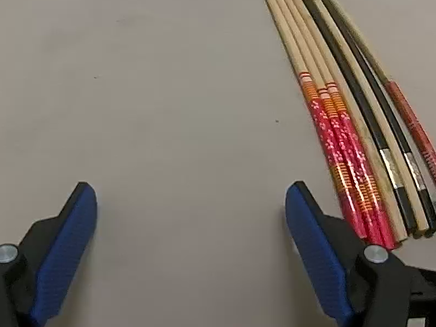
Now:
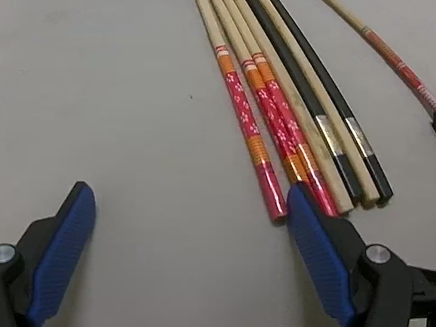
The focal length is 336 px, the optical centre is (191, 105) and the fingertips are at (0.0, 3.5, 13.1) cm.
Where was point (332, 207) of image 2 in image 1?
[390, 237]
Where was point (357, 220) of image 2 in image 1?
[409, 248]
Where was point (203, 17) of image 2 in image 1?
[283, 40]
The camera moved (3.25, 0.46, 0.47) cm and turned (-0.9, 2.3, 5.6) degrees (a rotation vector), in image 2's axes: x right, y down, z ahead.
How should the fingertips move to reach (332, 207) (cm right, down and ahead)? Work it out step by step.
In image 1: (390, 237)
Lens distortion: too large to triangulate
Depth ≈ 11.3 cm
Right of the camera ≈ 5.2 cm
Down from the camera ≈ 3.8 cm
From the fingertips = (right, down, depth) - fingertips = (5.2, 3.8, 11.3) - (0.0, 3.5, 13.1) = (5.2, 0.3, -1.8) cm
Between the fingers? no
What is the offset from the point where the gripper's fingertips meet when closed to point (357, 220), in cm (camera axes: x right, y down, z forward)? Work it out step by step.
In image 1: (409, 248)
Lens distortion: too large to triangulate
Depth ≈ 11.3 cm
Right of the camera ≈ 6.4 cm
Down from the camera ≈ 4.5 cm
From the fingertips = (right, down, depth) - fingertips = (6.4, 4.5, 11.3) - (0.0, 3.5, 13.1) = (6.4, 1.0, -1.8) cm
Between the fingers? no
